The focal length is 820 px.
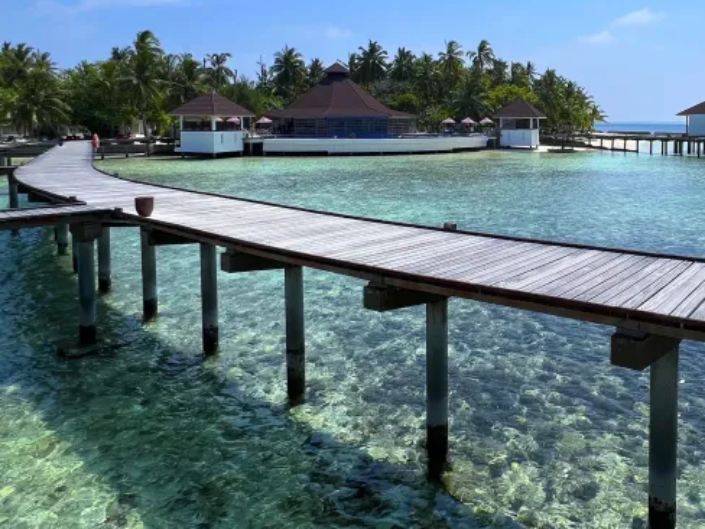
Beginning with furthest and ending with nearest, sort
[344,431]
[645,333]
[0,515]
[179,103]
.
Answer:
1. [179,103]
2. [344,431]
3. [0,515]
4. [645,333]

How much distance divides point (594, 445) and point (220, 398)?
4.65 metres

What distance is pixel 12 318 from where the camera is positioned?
47.9 feet

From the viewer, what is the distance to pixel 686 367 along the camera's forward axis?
11.0 metres

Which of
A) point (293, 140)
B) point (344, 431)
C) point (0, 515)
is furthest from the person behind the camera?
point (293, 140)

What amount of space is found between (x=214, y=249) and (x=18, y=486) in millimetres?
4675

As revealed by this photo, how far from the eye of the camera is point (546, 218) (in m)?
27.4

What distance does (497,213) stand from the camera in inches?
1148

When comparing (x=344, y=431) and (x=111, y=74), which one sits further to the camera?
(x=111, y=74)

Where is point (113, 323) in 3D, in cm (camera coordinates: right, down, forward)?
(-396, 99, 1429)

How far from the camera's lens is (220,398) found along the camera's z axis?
10.5 meters

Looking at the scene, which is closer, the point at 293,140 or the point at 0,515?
the point at 0,515

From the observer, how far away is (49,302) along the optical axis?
1581 centimetres

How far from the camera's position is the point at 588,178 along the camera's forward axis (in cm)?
4664

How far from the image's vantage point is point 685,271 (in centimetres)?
787

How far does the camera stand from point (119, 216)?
14.0 m

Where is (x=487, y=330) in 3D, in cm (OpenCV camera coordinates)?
(224, 108, 1335)

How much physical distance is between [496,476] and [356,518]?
1553 mm

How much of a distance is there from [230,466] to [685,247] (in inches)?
638

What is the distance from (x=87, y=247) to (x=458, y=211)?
18.4 metres

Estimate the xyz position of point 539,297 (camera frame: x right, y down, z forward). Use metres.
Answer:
(1.58, 0.27, 6.76)

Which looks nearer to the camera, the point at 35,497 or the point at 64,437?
the point at 35,497

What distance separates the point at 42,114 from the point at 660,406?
67.4 meters
